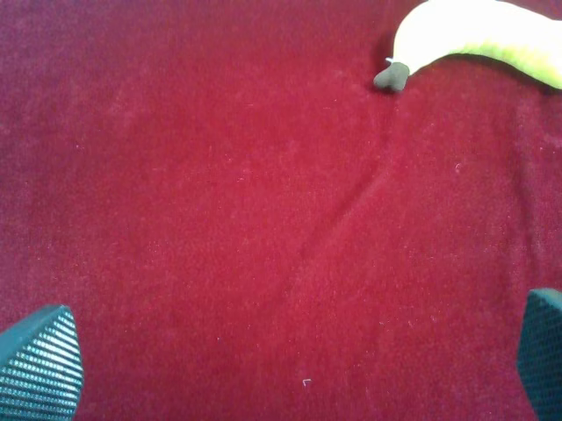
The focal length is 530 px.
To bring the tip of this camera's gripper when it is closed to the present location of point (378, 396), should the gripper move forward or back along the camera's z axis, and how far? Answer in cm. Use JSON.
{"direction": "forward", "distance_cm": 23.0}

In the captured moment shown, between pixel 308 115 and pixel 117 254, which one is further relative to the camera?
pixel 308 115

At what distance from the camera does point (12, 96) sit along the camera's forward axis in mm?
481

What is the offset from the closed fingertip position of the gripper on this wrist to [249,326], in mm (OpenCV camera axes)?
(-27, 52, 252)

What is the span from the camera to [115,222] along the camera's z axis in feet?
1.36

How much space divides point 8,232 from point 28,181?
47mm

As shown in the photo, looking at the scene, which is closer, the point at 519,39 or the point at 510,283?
the point at 510,283

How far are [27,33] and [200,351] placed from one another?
14.48 inches

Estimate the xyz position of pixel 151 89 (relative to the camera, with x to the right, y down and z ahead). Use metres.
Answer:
(-0.120, -0.112, 0.490)

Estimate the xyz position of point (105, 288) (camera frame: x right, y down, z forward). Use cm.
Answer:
(-12.7, 5.5, 38.6)

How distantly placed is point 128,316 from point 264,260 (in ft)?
0.34

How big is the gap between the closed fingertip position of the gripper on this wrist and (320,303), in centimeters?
26.6

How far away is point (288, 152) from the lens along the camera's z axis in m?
0.46

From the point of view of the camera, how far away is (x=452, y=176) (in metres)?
0.44

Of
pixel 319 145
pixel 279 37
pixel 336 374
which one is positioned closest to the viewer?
pixel 336 374

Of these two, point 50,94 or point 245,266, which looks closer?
point 245,266

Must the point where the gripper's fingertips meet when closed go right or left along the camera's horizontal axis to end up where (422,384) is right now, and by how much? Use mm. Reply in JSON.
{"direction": "right", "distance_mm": 88}

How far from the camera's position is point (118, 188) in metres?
0.43

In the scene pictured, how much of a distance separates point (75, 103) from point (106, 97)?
0.03m

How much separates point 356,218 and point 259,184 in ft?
0.27

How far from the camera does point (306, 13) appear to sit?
0.55 metres

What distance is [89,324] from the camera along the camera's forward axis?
371 millimetres

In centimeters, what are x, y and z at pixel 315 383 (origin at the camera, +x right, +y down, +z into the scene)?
(2.1, 11.3, 35.3)

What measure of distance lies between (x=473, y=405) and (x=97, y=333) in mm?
253

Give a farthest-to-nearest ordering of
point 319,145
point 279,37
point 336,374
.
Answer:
point 279,37 → point 319,145 → point 336,374

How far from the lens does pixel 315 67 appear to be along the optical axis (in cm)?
50.9

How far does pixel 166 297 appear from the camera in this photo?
0.38 meters
